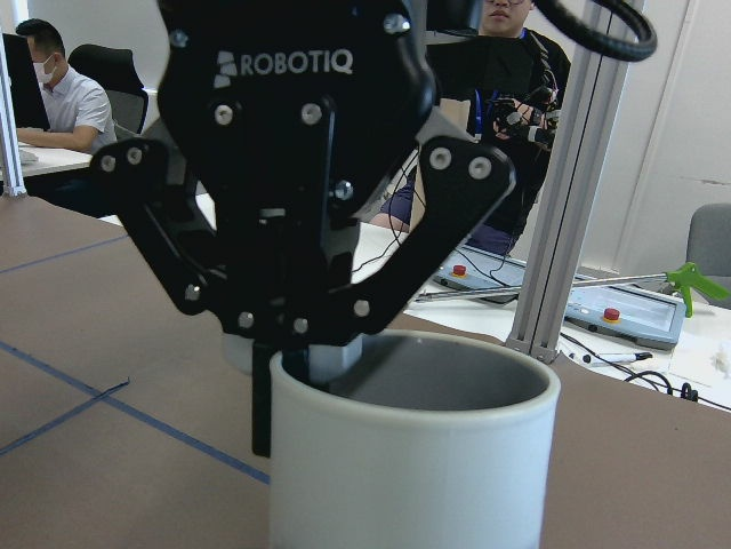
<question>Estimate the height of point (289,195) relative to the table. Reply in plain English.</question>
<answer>It's 33.7 cm up.</answer>
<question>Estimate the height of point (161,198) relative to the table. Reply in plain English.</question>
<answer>It's 32.8 cm up.</answer>
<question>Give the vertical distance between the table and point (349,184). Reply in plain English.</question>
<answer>It's 34.2 cm up.</answer>
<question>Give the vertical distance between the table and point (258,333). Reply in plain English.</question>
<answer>Its height is 29.3 cm.</answer>
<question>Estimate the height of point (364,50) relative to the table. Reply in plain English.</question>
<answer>It's 37.7 cm up.</answer>
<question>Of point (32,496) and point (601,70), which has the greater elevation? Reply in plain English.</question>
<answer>It's point (601,70).</answer>
